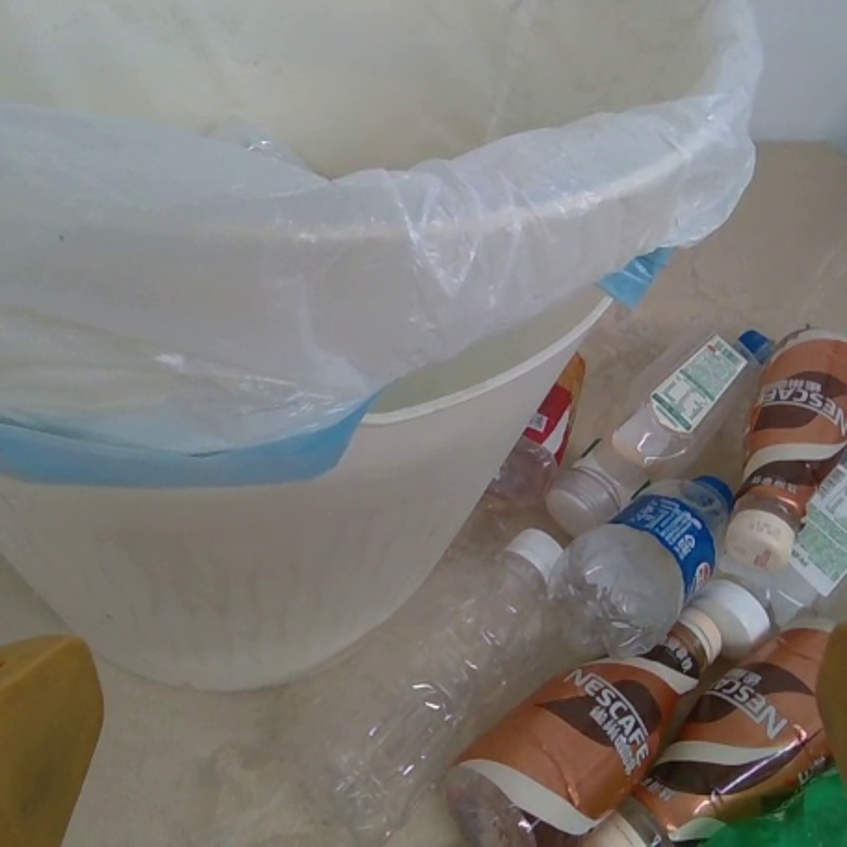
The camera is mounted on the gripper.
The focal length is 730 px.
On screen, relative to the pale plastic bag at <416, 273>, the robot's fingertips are lower.
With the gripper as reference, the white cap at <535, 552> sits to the right.
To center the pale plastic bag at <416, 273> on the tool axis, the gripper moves 0.5 cm to the left and 4.1 cm up.
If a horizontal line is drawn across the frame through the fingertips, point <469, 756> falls below it.
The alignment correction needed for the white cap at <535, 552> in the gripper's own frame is 4.3 cm to the right and 16.0 cm down.
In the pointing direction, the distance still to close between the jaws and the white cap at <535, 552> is 22.6 cm.
